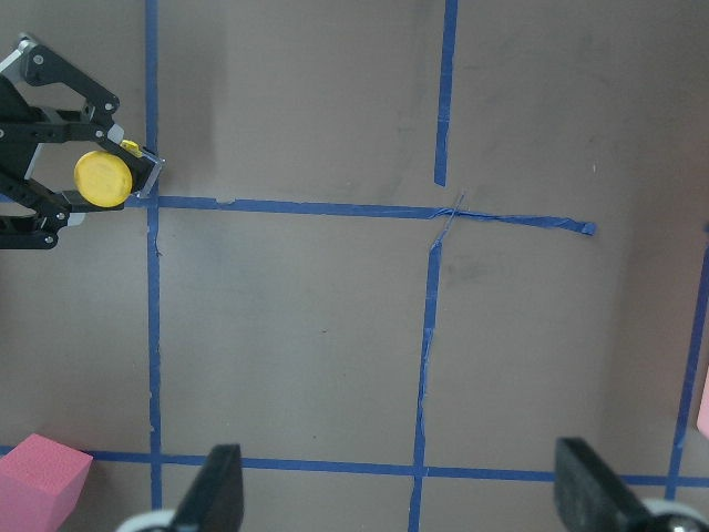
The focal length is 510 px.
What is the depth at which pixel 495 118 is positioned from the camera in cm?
42.0

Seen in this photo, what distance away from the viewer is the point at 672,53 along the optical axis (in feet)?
1.349

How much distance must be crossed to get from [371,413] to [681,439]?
282 mm

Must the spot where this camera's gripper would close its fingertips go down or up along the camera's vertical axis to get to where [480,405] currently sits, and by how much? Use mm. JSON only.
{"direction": "down", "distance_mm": 65}

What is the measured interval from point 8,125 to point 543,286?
15.75 inches

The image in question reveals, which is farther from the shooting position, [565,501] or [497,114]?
[497,114]

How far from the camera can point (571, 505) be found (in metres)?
0.134

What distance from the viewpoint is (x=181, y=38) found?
1.354 feet

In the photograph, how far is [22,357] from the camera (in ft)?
1.494

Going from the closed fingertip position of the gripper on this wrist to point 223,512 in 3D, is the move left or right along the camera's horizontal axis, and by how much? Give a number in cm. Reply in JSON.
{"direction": "left", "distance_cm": 4.5}

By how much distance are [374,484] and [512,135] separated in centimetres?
33.1

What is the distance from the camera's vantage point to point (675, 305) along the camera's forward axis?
1.458ft

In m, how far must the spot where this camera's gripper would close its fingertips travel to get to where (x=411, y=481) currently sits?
0.343

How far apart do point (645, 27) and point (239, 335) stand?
0.419m

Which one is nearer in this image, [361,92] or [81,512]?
[361,92]

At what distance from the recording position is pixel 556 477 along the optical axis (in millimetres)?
145

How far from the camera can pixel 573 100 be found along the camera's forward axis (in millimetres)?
417

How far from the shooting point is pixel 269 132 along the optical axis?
1.389ft

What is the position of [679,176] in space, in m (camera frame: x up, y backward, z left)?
(0.076, -0.427, -0.269)

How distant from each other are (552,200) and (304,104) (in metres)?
0.220

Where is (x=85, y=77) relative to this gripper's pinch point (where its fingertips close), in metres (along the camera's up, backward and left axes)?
(0.173, -0.149, 0.175)

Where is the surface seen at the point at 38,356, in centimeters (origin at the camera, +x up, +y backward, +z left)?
(-7.9, -45.5, 28.2)

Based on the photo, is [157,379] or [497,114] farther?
[157,379]

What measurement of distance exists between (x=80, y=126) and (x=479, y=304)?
1.073 ft

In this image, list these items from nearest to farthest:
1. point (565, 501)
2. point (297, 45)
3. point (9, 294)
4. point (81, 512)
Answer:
point (565, 501)
point (297, 45)
point (9, 294)
point (81, 512)

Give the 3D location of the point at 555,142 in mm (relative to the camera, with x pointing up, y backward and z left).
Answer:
(103, -423, -164)

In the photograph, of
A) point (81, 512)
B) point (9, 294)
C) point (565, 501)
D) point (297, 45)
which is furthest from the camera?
point (81, 512)
